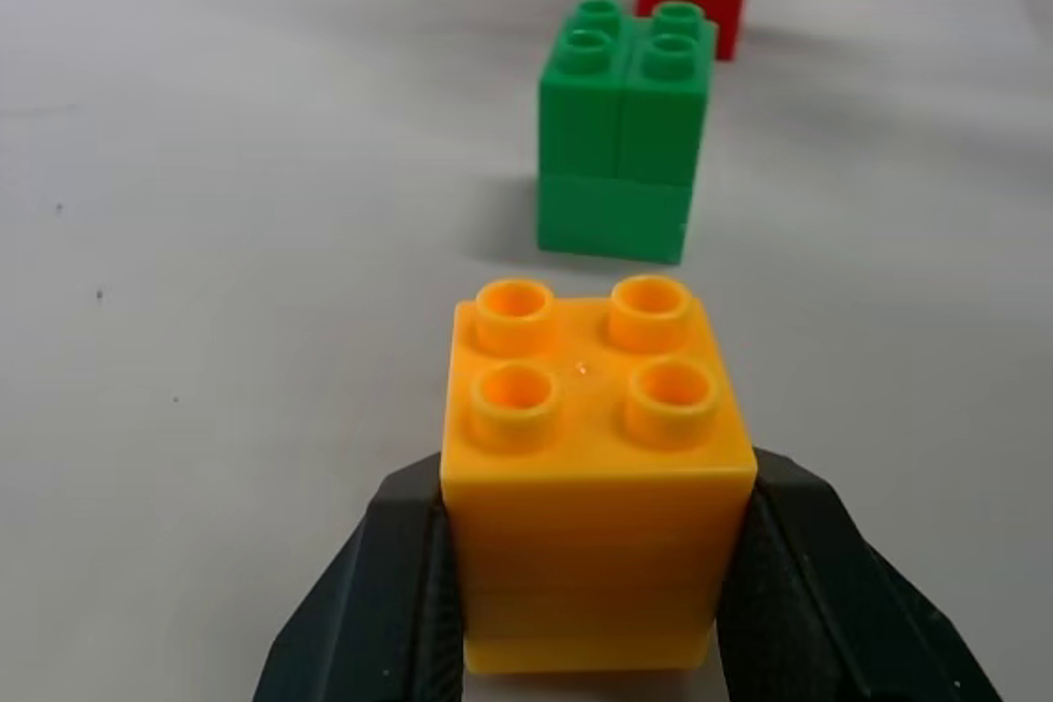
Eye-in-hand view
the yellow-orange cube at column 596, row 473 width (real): 3 cm.
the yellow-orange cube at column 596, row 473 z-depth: 7 cm.
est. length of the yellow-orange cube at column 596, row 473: 5 cm.
